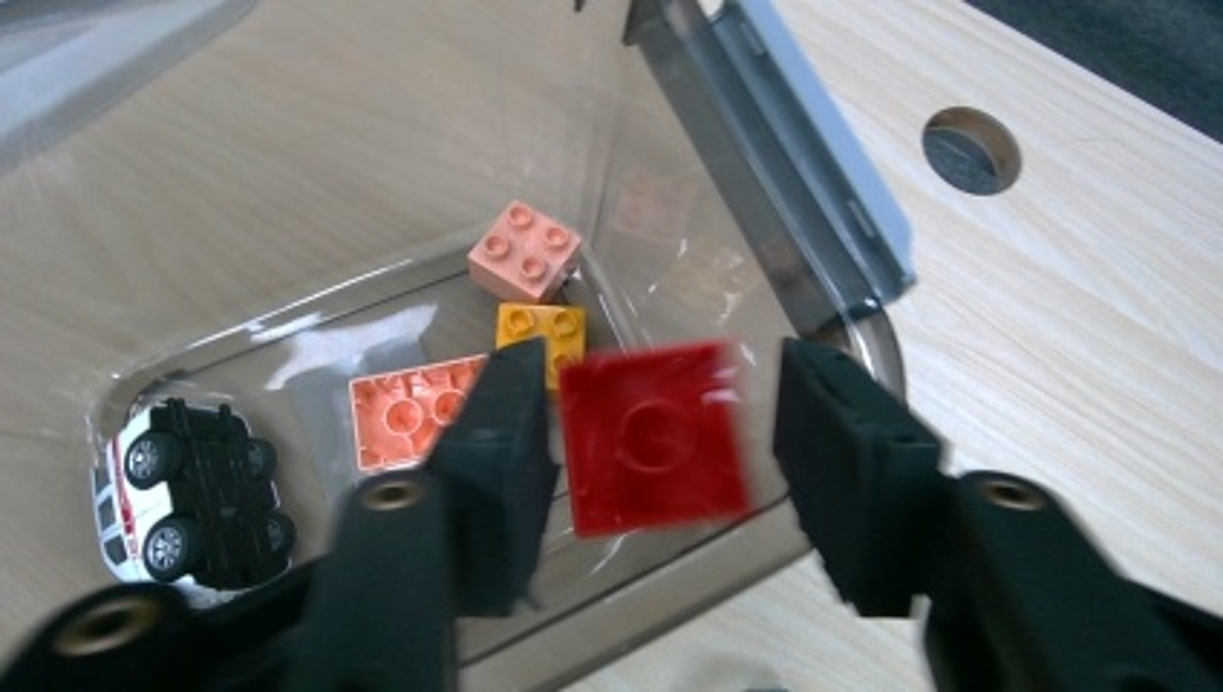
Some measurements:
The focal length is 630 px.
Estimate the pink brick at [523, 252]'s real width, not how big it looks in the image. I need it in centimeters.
About 3.4 centimeters, judging by the image.
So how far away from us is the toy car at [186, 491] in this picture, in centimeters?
Around 18.4 centimeters.
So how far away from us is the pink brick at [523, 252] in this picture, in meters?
Maybe 0.238 meters.
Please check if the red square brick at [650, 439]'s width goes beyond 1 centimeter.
Yes
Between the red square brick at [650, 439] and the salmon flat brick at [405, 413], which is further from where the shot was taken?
Looks like the salmon flat brick.
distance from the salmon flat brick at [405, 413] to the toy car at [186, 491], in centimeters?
My estimate is 6.6 centimeters.
